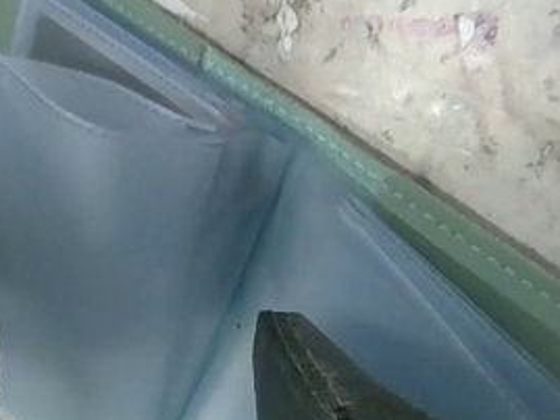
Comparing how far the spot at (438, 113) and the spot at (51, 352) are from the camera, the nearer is the spot at (438, 113).
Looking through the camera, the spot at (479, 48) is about 0.14 m away.
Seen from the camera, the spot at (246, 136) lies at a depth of 0.16 m.
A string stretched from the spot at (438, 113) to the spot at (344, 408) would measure 0.06 m.
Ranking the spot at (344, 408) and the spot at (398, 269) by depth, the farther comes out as the spot at (398, 269).
